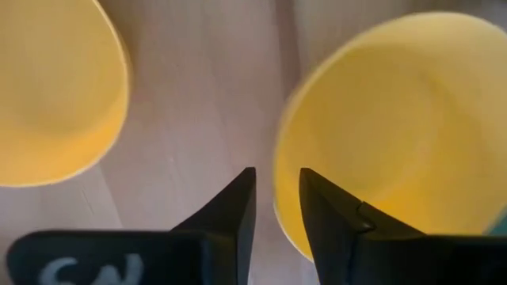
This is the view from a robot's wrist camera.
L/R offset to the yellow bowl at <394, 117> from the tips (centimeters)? Best guess: 8.6 cm right.
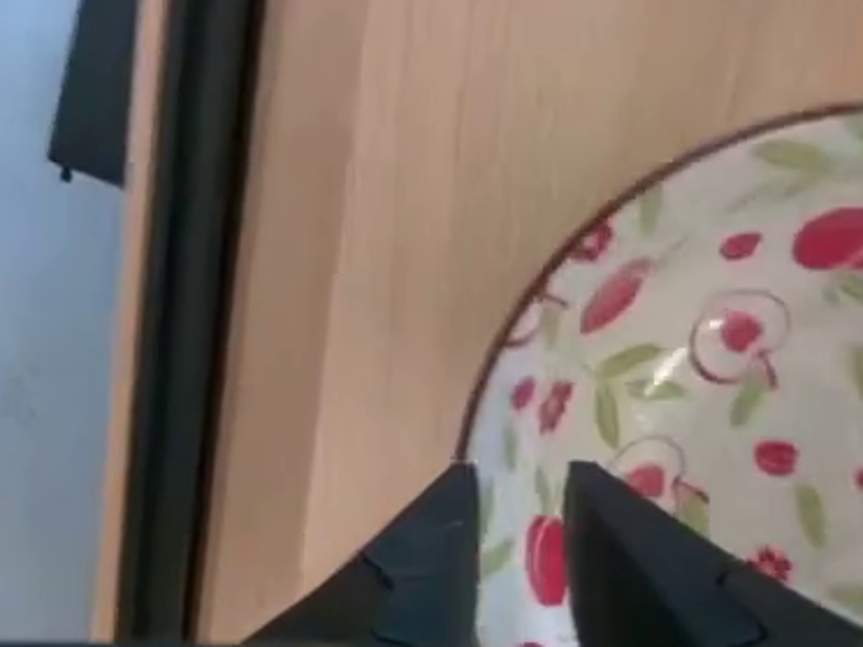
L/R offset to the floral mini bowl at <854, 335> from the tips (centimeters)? Best guess: 6.2 cm right.
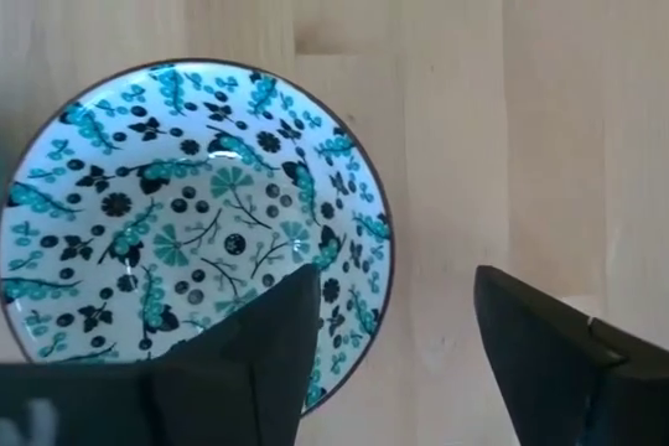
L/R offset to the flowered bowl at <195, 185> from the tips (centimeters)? Best guess: 7.9 cm left.
